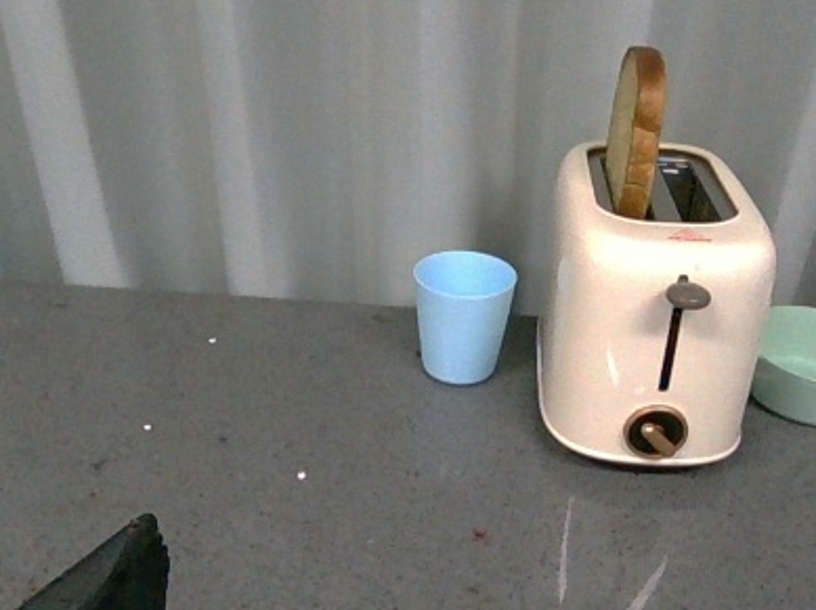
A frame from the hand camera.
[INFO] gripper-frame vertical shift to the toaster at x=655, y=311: 0.147m down
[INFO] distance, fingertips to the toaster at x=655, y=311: 0.415m
